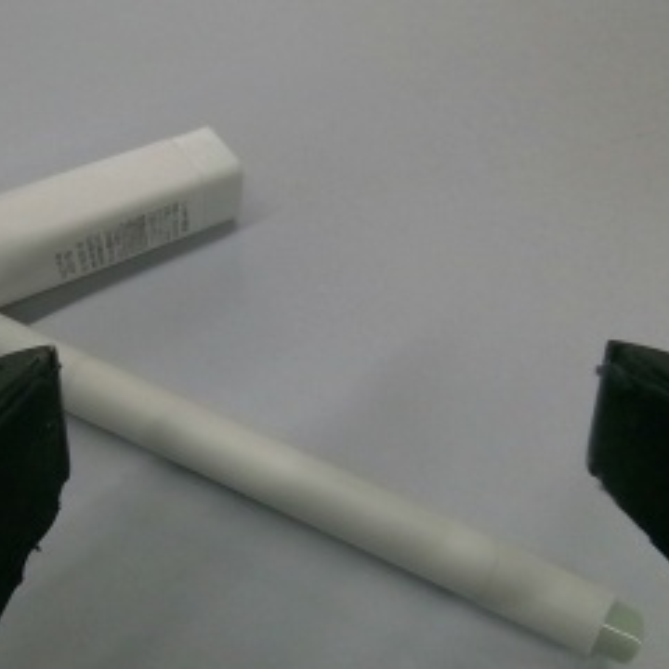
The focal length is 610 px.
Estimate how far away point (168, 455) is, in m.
0.125
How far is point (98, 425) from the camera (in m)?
0.128
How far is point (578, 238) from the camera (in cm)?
17.6
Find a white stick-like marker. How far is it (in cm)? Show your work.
Pixel: (497, 575)
Opposite edges: (287, 513), (313, 458)
Span in pixels = sqrt((313 - 287)^2 + (513 - 458)^2) = 61 px
Physical span: about 1.2 cm
Depth = focal length * physical span / span in pixels = 610 * 1.2 / 61 = 12.0 cm
